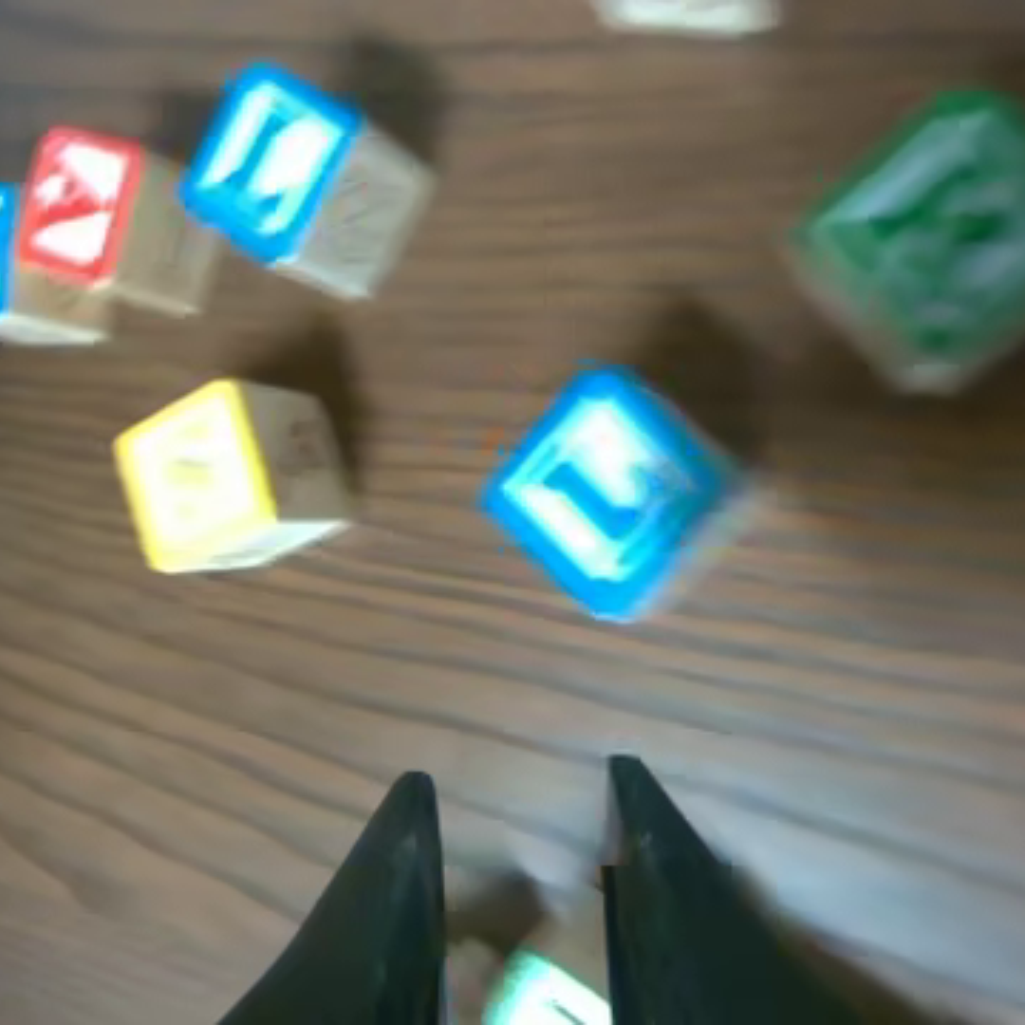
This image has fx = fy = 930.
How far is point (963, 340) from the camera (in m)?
0.126
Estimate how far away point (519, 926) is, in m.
0.182
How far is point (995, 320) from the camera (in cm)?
12.4
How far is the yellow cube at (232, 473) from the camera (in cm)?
18.7
